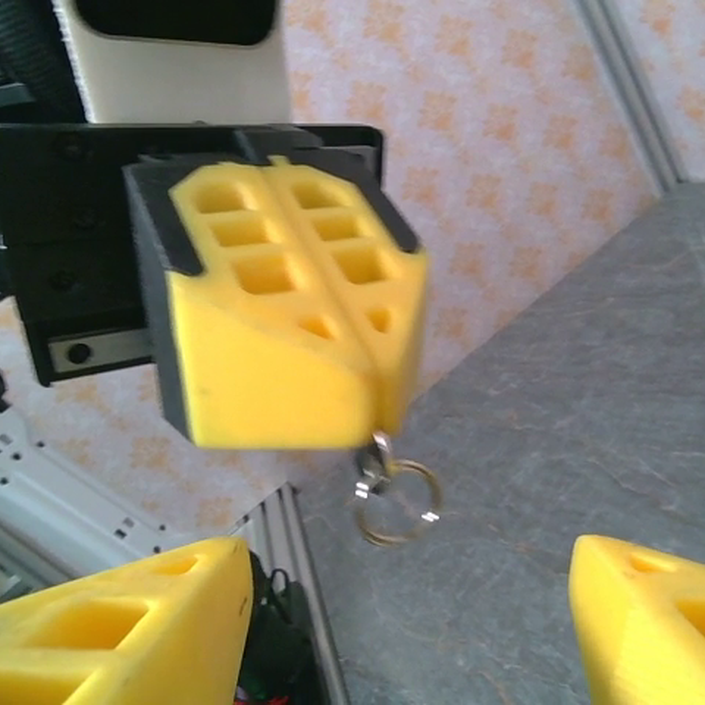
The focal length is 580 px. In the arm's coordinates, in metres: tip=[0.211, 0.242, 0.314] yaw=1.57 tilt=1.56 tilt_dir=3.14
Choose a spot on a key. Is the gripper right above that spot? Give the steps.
Key: pixel (375, 450)
Going straight down, the gripper lands: below the image
Gap right in the image ~ 0.002 m
Gap up in the image ~ 0.011 m
Image right, in the arm's axes = (cos(yaw), sin(yaw)) = (cos(1.57), sin(1.57)) = (0.001, 1.000)
Image up, in the arm's axes = (-sin(yaw), cos(yaw)) = (-1.000, 0.001)
Move = gap right * image right + gap up * image up = 0.002 * (0.001, 1.000) + 0.011 * (-1.000, 0.001) = (-0.011, 0.002) m
New position = tip + move = (0.211, 0.242) + (-0.011, 0.002) = (0.200, 0.244) m
Distance to move = sqrt((-0.011)**2 + 0.002**2) = 0.011 m
Lined up (within 0.02 m)? 0.011 < 0.02, so yes
